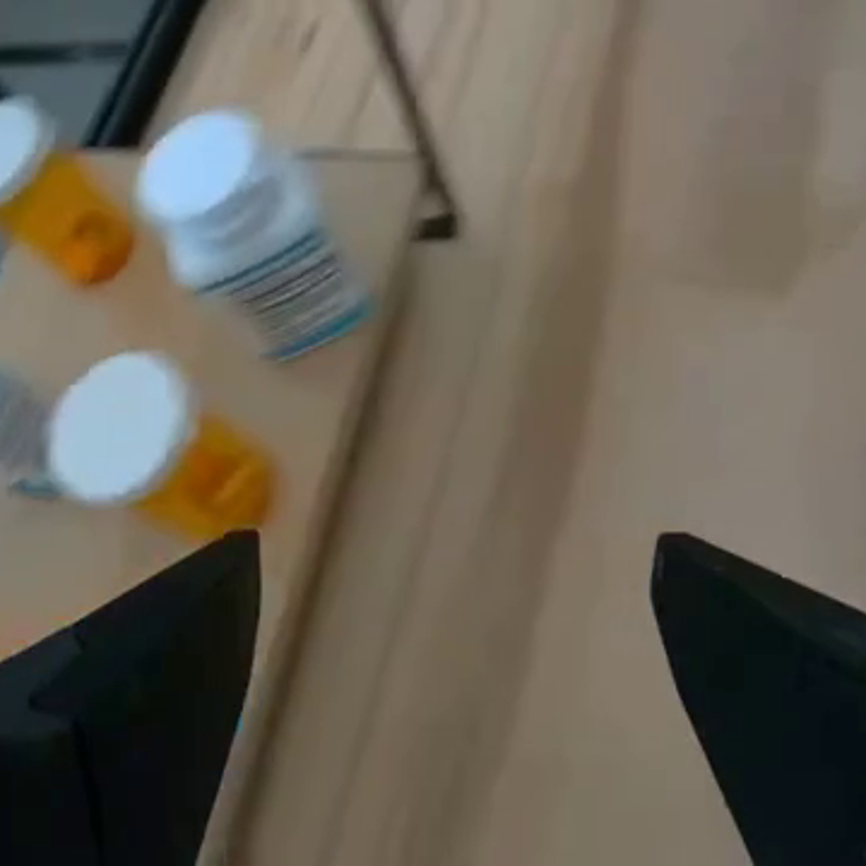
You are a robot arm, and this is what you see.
Gripper-to-white bottle at [222, 184] alignment offset, please.
Left 6.1 cm / up 4.9 cm
quick check: the orange bottle at [20, 181] left or right of the tool tip
Left
State the distance between the gripper fingertips and the white cap at [121, 422].
13.9 cm
how far is the white bottle at [222, 184] in front of gripper along the direction its pointing
13.1 cm
find the forward offset of the orange bottle at [20, 181] from the fingertips along the approach axis
19.7 cm
How much do I need to move up or down, in my own frame, to center the gripper on the orange bottle at [20, 181]?
Up 4.8 cm
